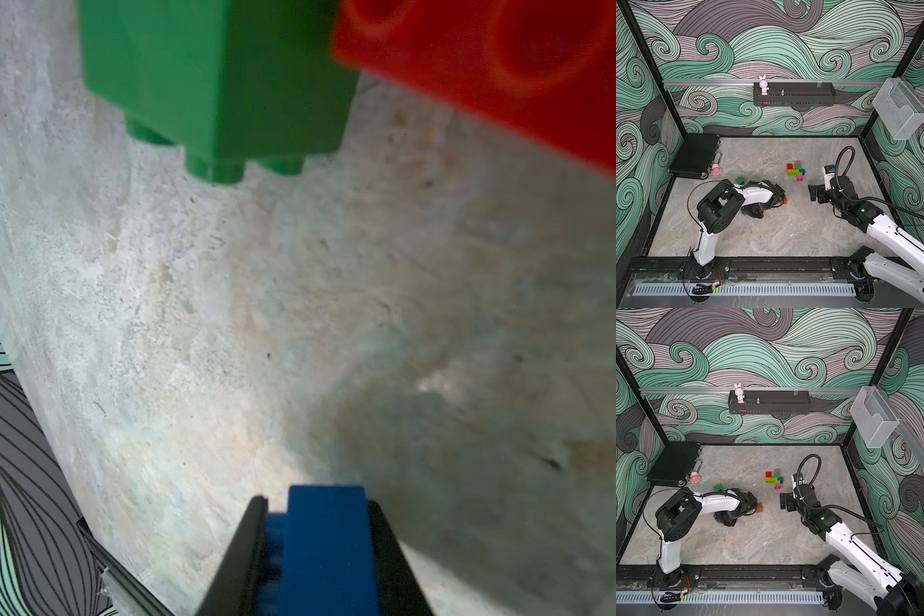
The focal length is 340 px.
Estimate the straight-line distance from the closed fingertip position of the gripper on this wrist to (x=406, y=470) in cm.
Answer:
2.9

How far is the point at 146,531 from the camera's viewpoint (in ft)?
0.844

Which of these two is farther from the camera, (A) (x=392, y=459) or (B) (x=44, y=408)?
(B) (x=44, y=408)

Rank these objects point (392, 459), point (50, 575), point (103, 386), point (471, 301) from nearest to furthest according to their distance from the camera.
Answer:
point (471, 301)
point (392, 459)
point (103, 386)
point (50, 575)

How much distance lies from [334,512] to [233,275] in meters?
0.063

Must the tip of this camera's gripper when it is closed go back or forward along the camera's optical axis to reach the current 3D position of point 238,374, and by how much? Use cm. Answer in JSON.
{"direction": "forward", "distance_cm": 2.0}

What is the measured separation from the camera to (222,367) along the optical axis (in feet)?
0.391

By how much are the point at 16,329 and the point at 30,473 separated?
18.9 cm

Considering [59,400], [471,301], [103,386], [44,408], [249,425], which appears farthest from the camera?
[44,408]

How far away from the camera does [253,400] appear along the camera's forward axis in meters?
0.114

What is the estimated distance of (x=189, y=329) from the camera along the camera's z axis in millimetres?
124

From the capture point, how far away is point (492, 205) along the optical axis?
0.055m

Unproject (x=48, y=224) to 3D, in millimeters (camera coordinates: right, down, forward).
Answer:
(-129, -39, 174)

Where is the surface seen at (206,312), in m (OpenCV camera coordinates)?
(-0.033, 0.001, 0.114)

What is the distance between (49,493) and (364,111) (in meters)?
0.503

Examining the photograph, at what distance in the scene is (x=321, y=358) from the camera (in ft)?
0.291

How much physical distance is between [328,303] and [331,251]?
0.012 m

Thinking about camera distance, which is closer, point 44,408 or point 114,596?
point 44,408

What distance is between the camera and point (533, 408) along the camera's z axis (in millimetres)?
61

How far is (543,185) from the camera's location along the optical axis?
0.050 metres

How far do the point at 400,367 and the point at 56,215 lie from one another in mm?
172

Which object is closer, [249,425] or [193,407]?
[249,425]

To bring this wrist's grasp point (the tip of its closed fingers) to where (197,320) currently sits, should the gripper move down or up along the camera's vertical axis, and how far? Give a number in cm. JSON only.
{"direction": "up", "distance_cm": 4.8}

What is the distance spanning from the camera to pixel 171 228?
0.365 ft

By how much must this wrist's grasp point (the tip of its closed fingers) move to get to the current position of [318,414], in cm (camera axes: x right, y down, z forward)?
(0.2, -2.4, 0.3)

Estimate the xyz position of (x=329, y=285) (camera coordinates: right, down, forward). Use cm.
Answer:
(0.5, -0.5, 8.0)

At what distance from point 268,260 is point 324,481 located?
6.5 cm
